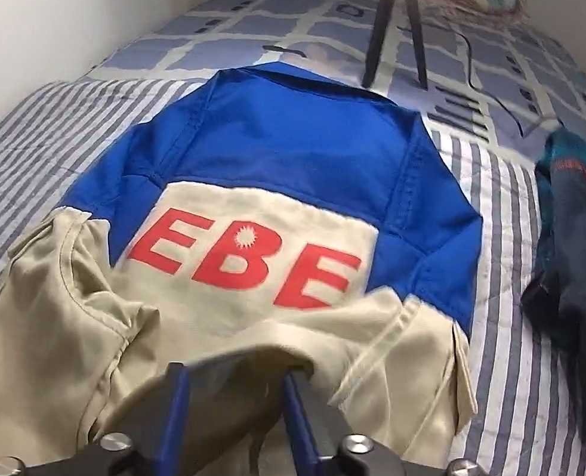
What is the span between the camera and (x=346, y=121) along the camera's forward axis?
0.33 metres

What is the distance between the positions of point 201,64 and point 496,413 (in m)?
0.51

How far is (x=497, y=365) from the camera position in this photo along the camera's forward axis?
20.8cm

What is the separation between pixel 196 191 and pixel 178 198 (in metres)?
0.01

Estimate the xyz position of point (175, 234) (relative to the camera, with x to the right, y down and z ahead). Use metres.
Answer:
(-0.081, -0.003, 0.246)

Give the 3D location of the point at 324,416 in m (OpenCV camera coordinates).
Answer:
(0.010, 0.045, 0.086)

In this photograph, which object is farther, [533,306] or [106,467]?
[533,306]

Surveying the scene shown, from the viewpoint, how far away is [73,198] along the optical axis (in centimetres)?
24.0

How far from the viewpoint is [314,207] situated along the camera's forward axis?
0.27m

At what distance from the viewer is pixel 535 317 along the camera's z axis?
22.6 cm

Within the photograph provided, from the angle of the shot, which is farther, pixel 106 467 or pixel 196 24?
pixel 196 24

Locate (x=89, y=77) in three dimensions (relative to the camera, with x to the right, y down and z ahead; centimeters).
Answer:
(-30.3, -26.2, 47.1)

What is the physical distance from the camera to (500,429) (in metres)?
0.18

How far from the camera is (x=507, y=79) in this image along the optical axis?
0.52m

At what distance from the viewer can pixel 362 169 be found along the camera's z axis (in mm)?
288

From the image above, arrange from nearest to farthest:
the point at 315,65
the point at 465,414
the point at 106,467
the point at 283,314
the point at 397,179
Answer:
1. the point at 106,467
2. the point at 465,414
3. the point at 283,314
4. the point at 397,179
5. the point at 315,65

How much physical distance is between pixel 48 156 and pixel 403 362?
1.219 feet

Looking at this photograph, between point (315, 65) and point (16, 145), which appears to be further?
point (315, 65)

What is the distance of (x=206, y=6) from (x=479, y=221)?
2.387 feet

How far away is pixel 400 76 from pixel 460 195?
269 millimetres

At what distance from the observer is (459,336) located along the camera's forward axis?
0.18 m

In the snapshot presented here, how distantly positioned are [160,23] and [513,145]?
2.156 ft

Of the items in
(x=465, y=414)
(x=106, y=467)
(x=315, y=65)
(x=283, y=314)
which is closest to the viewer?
(x=106, y=467)
